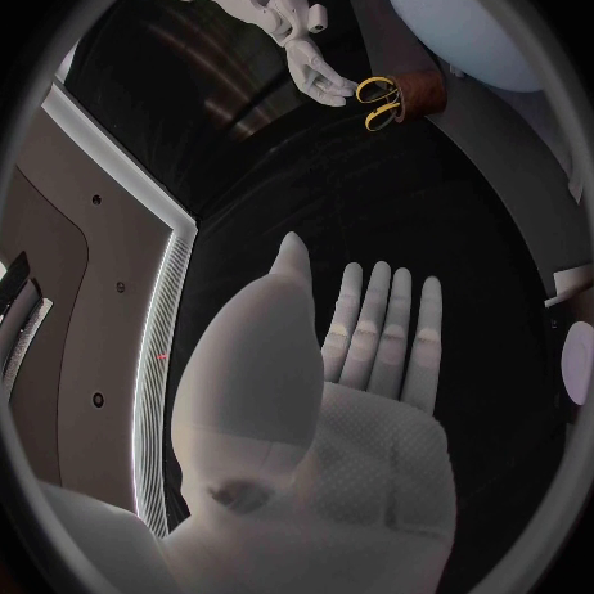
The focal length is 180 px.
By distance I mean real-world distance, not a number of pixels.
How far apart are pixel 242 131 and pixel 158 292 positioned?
3.765 ft

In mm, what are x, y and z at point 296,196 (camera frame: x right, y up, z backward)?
(-4, 460, -927)

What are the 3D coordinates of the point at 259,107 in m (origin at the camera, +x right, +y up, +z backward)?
(-0.256, 1.028, -0.896)

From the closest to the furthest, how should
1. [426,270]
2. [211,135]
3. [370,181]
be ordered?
[426,270] < [370,181] < [211,135]

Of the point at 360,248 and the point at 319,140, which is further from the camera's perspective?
the point at 319,140

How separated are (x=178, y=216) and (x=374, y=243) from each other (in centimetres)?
162.3

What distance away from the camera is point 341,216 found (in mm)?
746

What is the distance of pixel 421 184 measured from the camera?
1.945 feet

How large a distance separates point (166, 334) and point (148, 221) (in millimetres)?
754

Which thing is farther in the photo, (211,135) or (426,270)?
(211,135)

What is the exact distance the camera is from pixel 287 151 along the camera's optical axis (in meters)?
1.14

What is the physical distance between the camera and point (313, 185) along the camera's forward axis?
2.914 feet

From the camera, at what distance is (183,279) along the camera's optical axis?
129.5 cm

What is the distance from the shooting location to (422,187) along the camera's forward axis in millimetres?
588

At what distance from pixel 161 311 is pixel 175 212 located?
0.75m

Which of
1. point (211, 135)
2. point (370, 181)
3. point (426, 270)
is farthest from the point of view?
point (211, 135)

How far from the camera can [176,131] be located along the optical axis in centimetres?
86.4

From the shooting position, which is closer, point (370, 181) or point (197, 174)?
point (370, 181)

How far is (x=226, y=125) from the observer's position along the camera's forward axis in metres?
0.95

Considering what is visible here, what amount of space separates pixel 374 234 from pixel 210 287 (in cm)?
100.3

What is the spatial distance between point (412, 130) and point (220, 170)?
137.8 cm

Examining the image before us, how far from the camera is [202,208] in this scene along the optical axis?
1.47 metres

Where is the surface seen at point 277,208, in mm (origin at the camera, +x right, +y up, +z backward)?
(-118, 418, -977)
